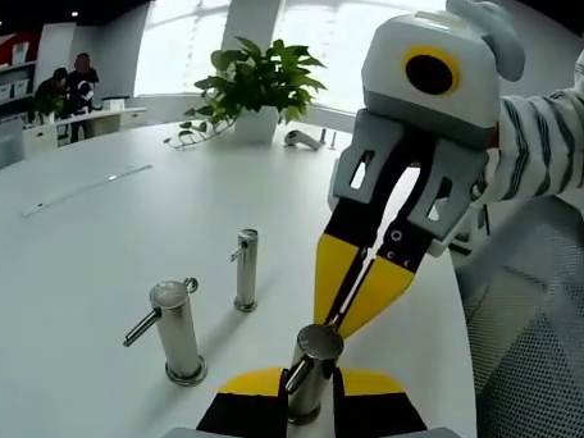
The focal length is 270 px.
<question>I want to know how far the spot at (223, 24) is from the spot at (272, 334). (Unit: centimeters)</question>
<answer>Roughly 340.6 cm.</answer>
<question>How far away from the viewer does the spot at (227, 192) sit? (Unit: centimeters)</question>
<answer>Roughly 41.5 cm.</answer>
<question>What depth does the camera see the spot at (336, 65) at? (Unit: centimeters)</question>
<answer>Roughly 220.7 cm.</answer>
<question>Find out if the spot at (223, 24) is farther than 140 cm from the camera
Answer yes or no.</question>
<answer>Yes.</answer>
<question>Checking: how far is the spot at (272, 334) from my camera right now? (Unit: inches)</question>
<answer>Roughly 7.0 in.</answer>
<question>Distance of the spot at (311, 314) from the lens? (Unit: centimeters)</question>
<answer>Roughly 20.2 cm.</answer>
